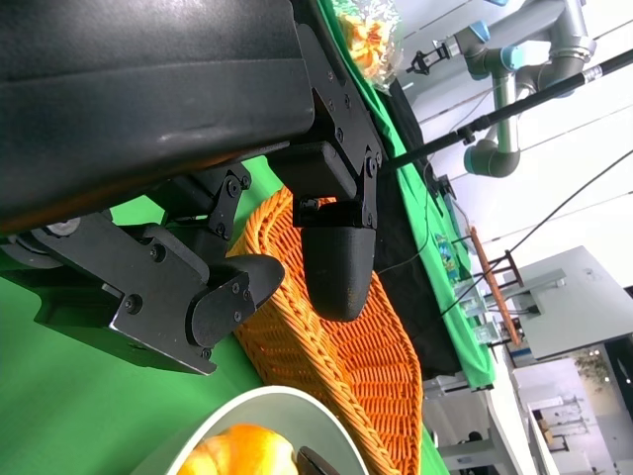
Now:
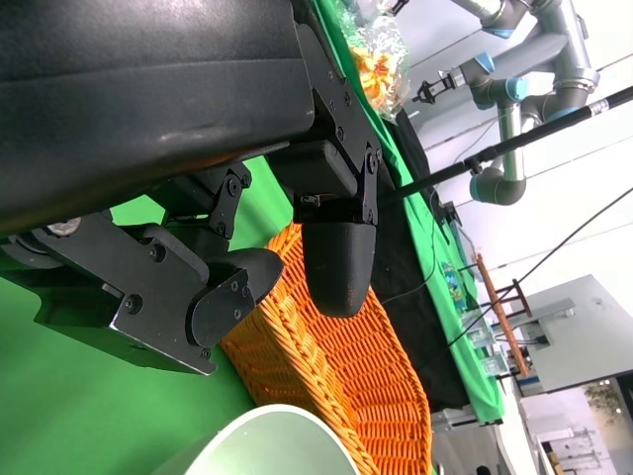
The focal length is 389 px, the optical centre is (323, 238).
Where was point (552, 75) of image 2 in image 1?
[548, 44]
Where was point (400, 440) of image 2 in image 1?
[392, 399]
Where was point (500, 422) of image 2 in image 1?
[491, 387]
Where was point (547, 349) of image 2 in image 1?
[538, 319]
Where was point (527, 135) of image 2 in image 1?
[521, 102]
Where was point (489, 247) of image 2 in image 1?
[482, 219]
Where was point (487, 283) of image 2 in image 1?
[480, 255]
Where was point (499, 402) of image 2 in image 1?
[491, 368]
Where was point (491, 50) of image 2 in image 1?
[486, 19]
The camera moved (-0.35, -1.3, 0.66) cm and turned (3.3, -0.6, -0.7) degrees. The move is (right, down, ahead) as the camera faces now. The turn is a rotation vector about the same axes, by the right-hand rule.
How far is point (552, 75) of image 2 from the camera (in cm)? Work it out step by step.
In image 1: (548, 44)
Lens distortion: small
With the camera's turn undone = (548, 44) rotated by (-3.3, 0.6, 0.7) degrees = (550, 73)
Parallax in x = 550 - 552 = -2 px, too small to triangulate
Depth by eye ≈ 132.9 cm
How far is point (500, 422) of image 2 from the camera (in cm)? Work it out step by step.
In image 1: (491, 387)
Lens distortion: small
With the camera's turn undone = (491, 387) rotated by (-3.3, 0.6, 0.7) degrees = (498, 416)
Parallax in y = 416 - 422 = -6 px, too small to triangulate
Depth by eye ≈ 101.7 cm
